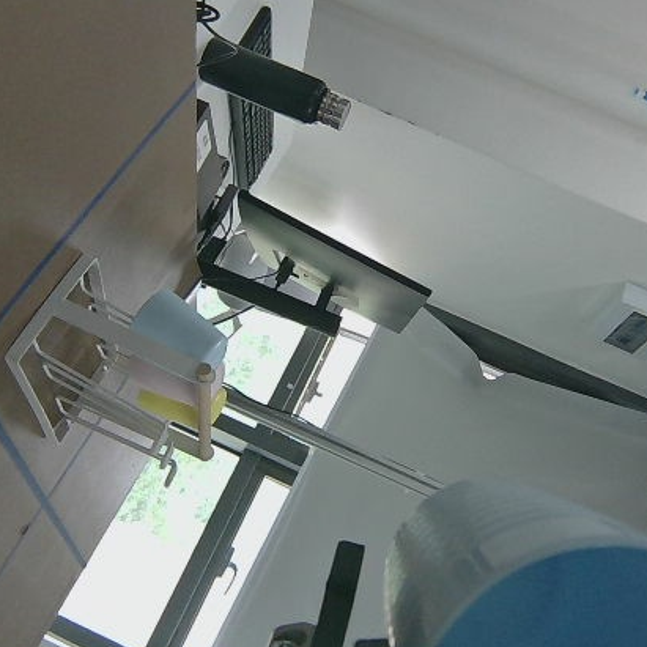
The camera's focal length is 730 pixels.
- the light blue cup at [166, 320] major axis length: 4 inches
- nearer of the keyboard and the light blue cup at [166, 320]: the light blue cup
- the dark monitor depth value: 46 inches
